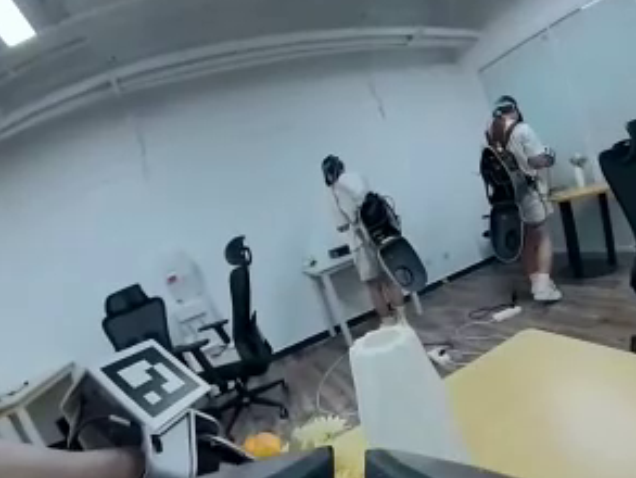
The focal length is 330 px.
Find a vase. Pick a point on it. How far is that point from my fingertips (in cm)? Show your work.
Where the fingertips would meet: pixel (324, 435), depth ~ 10.7 cm
Vase: pixel (396, 392), depth ~ 19.3 cm
Ahead = object depth - fingertip depth = 19.3 - 10.7 = 8.6 cm
Right of the fingertips ~ 3.8 cm
Down from the fingertips ~ 1.5 cm
Total distance = sqrt(ahead**2 + right**2 + down**2) = sqrt(8.6**2 + 3.8**2 + 1.5**2) = 9.5 cm
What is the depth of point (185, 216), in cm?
285.6
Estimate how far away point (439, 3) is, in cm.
336.1
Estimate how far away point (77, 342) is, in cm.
252.9
